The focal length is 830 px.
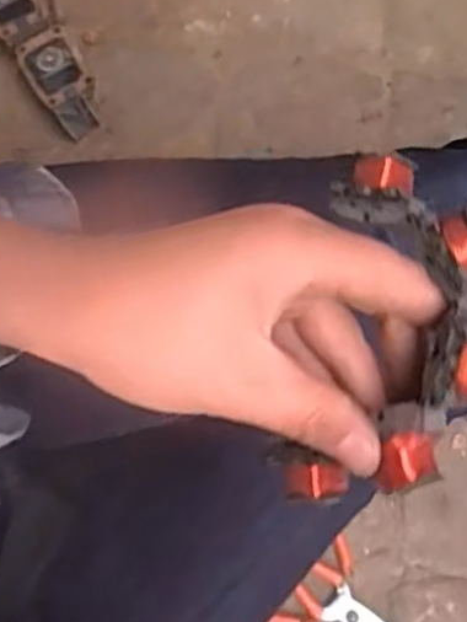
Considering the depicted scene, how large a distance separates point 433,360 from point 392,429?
27 millimetres

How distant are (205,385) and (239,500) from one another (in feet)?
0.80

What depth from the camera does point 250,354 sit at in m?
0.26

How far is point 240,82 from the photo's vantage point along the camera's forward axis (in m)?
0.81

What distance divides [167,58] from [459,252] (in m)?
0.64

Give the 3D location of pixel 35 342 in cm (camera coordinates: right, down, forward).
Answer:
(-6.3, 0.9, 27.6)

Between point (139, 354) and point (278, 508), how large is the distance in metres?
0.26

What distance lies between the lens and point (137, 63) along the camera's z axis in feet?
2.75

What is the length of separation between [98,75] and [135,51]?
0.151 feet

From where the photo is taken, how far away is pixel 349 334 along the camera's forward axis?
0.982 feet

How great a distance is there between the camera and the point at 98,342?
0.27 meters

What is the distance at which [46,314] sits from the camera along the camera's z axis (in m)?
0.27

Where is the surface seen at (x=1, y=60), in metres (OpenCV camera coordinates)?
(-0.241, -0.260, 0.849)

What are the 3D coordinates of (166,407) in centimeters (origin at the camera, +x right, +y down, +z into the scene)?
(-2.1, 2.9, 27.3)

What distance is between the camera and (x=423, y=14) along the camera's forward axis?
80.3 centimetres

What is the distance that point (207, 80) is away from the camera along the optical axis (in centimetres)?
82.3

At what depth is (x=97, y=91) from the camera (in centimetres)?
83.8
